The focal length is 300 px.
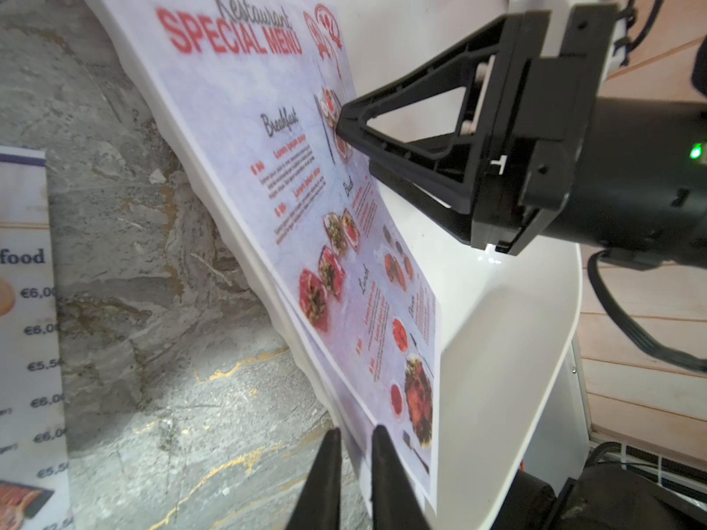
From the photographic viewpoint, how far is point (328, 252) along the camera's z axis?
0.117 meters

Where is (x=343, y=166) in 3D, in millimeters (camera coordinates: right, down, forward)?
(-5, -46, 149)

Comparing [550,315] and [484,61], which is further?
[550,315]

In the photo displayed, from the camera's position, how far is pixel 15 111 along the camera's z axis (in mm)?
106

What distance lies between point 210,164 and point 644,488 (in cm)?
30.1

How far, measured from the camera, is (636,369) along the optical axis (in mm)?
411

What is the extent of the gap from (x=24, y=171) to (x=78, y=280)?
0.038 metres

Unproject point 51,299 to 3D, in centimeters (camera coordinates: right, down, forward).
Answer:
(-11.0, 1.2, 10.9)

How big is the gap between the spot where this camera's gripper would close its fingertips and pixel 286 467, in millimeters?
98

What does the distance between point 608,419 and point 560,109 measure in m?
0.576

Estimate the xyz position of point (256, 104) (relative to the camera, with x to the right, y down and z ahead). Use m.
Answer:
(-0.031, -0.048, 0.096)

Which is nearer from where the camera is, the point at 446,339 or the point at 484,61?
the point at 484,61

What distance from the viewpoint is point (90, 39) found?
0.388 ft

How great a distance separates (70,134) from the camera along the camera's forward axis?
0.114 metres

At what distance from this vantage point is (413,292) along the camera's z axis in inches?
7.60

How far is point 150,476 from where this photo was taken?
128 mm

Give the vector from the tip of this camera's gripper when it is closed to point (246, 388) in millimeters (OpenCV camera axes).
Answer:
(-56, 8, 59)

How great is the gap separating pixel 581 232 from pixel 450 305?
13.9 cm

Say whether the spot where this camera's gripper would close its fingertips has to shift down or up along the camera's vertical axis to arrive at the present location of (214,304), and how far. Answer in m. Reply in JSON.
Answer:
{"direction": "up", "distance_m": 0.034}

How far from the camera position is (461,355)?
24.6 cm

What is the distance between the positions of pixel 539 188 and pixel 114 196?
16.0 cm

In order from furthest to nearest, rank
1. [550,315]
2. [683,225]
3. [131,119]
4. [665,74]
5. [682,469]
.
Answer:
[682,469], [665,74], [550,315], [131,119], [683,225]

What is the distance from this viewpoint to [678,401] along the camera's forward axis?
0.390 meters

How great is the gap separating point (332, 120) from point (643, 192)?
13.0 cm

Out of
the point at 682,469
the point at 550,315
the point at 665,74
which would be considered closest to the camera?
the point at 550,315

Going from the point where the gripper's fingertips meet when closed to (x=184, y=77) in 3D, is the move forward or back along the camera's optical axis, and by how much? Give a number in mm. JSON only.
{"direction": "back", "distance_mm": 21}

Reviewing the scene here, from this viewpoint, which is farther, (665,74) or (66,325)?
(665,74)
